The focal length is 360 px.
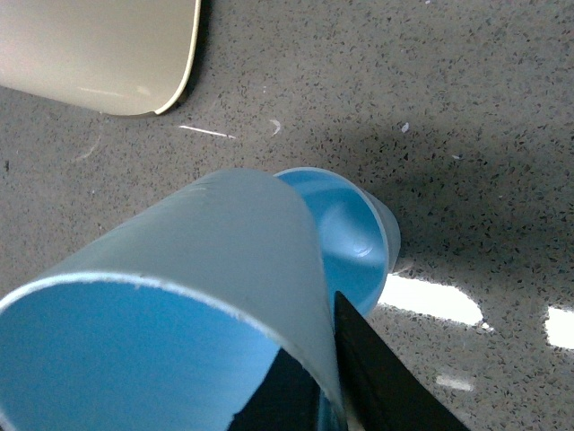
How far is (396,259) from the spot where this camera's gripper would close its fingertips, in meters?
0.135

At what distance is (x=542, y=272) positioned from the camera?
18.7 cm

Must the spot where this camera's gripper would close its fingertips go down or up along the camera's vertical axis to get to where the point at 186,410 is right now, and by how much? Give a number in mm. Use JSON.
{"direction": "down", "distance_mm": 37}

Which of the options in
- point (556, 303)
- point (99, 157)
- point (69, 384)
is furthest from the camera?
point (99, 157)

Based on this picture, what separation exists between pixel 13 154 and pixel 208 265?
0.505 metres

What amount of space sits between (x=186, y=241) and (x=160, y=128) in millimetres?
273

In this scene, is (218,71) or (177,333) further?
(218,71)

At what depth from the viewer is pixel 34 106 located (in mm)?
412

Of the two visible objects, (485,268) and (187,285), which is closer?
(187,285)

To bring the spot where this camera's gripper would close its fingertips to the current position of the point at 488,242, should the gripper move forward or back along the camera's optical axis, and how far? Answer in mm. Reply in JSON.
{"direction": "forward", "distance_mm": 98}

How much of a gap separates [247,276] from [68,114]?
405mm

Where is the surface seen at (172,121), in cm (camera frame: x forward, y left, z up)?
(30.9, 10.0, 8.5)

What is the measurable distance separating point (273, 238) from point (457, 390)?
185mm

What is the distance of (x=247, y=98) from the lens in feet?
0.896

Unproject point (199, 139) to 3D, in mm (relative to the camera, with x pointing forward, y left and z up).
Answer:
(296, 73, 67)

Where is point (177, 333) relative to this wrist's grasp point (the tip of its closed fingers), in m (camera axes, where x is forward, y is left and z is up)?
(0.026, 0.047, -0.018)

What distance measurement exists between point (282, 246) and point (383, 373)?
37mm

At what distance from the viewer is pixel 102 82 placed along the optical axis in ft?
0.800

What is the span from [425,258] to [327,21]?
16.9 centimetres

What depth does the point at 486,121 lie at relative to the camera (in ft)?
0.646

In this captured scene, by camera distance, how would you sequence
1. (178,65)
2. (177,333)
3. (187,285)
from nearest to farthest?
(187,285), (177,333), (178,65)

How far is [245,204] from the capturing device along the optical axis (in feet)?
0.330

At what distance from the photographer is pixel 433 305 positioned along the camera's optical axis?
0.702ft

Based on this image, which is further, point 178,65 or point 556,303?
point 178,65

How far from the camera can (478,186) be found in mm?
200

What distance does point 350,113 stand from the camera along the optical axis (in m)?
0.234

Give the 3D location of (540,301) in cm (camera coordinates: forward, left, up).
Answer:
(18.8, -13.5, -4.3)
